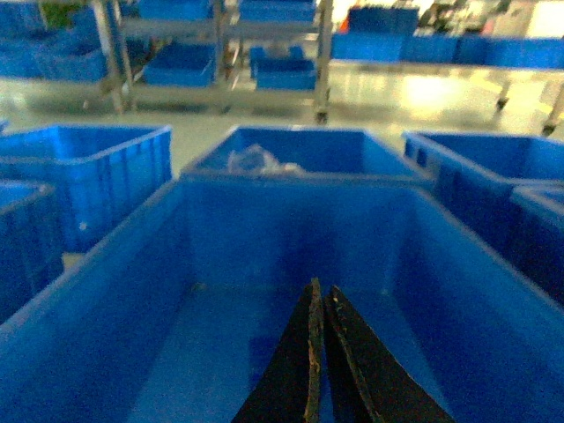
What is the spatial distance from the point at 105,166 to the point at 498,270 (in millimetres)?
590

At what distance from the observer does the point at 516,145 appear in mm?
896

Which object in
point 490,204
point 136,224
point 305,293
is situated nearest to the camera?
point 305,293

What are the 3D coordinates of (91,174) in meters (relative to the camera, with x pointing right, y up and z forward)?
(-0.314, 0.073, 0.563)

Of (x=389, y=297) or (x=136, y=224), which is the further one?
(x=389, y=297)

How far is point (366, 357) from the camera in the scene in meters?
0.071

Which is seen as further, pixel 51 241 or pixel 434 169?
pixel 434 169

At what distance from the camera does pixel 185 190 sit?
458mm

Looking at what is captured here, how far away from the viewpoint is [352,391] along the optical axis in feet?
0.217

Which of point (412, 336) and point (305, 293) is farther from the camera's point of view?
point (412, 336)

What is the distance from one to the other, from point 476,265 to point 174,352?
1.038 ft

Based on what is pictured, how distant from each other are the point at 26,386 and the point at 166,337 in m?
0.223

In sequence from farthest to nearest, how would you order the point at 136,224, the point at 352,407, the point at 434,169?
1. the point at 434,169
2. the point at 136,224
3. the point at 352,407

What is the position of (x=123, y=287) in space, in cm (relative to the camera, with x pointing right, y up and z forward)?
(-14.0, -5.8, 30.1)

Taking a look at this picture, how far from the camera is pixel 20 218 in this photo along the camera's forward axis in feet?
1.240

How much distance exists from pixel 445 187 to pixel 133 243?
0.561 meters

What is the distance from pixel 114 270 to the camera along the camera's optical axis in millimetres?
283

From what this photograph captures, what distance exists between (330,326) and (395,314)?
40.2 cm

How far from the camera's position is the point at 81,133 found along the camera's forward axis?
0.916 metres

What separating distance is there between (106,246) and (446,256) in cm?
30.6

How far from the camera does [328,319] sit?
84 millimetres

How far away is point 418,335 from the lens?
0.404 meters

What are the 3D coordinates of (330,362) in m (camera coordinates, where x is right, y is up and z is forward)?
(0.010, -0.034, 0.084)
